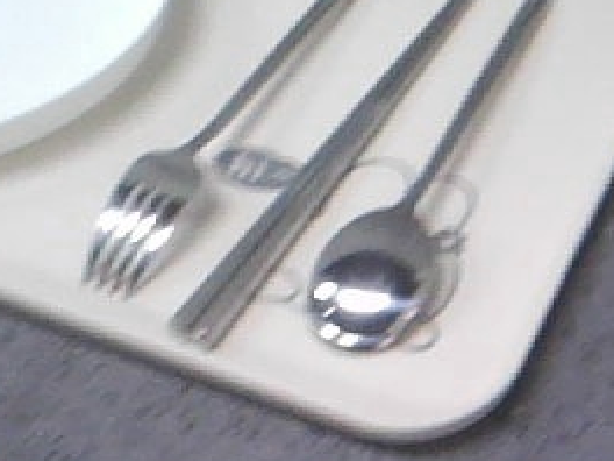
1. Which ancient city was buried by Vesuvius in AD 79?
Pompeii (Herculaneum was buried too).
2. So is the tray located at x=605, y=64 further from the camera than 900 mm, would you say?
no
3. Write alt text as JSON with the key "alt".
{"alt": "A metal fork, chopsticks and a spoon lying side by side on a cream tray"}
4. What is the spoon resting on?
A cream tray.
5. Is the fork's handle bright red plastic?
No, it's silver-coloured metal.
